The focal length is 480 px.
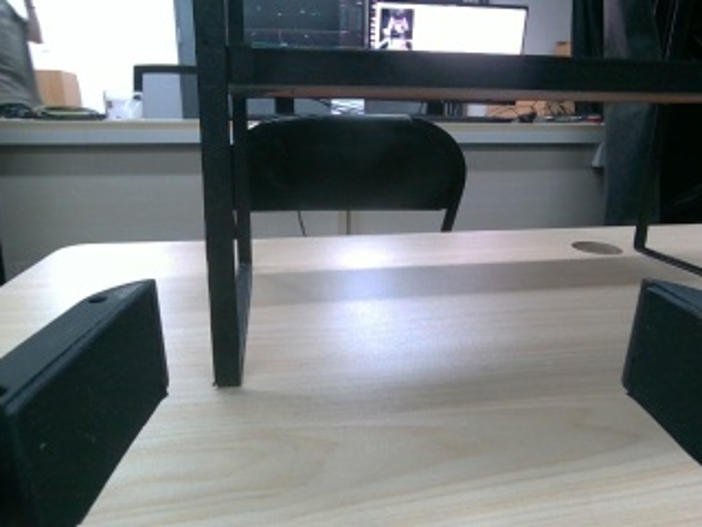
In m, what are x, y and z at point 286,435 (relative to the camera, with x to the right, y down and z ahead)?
(-0.032, 0.086, 0.238)

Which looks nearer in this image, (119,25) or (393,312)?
(393,312)

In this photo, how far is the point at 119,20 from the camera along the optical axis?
10.442 ft

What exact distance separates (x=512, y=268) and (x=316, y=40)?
1.482 meters

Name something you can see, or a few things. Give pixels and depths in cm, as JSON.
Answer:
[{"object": "black chair", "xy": [354, 165], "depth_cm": 77.7}]

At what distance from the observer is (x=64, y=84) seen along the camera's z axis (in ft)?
10.668

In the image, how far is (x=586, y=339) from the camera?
0.340 metres

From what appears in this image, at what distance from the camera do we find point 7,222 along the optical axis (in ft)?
4.396

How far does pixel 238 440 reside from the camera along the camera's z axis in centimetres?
23.4

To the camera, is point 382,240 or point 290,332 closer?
point 290,332

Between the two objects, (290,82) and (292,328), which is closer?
(290,82)

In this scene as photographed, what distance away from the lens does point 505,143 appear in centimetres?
154.3

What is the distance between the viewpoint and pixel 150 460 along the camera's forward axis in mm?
219

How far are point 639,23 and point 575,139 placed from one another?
38.1cm

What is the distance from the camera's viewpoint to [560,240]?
1.972 feet

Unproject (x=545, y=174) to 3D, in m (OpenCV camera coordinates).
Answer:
(0.649, -0.297, 1.597)

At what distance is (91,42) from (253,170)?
10.748 feet

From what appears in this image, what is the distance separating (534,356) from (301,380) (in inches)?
6.05
